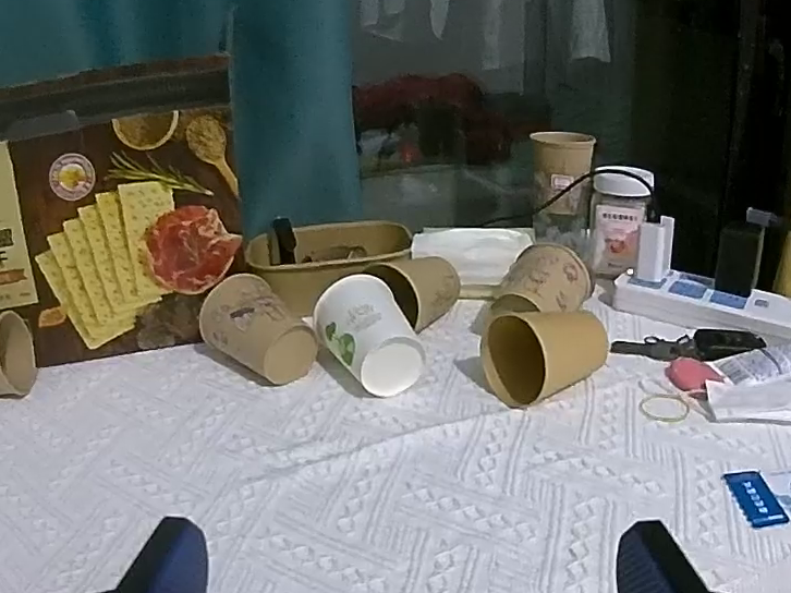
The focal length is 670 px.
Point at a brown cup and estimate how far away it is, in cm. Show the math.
Position in the image: (254, 327)
Endpoints: (212, 291), (300, 378)
Size in the image = sqrt((300 - 212)**2 + (378 - 291)**2) = 124 px
Physical size ~ 10.6 cm
Depth = focal length * physical size / size in the image = 670 * 10.6 / 124 = 57.3 cm
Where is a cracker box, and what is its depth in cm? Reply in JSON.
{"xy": [77, 234], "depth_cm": 53.7}
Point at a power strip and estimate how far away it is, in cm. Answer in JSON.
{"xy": [709, 300], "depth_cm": 59.9}
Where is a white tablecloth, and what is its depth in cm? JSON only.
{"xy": [399, 512], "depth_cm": 40.0}
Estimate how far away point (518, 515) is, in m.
0.395
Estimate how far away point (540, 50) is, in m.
1.404
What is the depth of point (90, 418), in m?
0.498
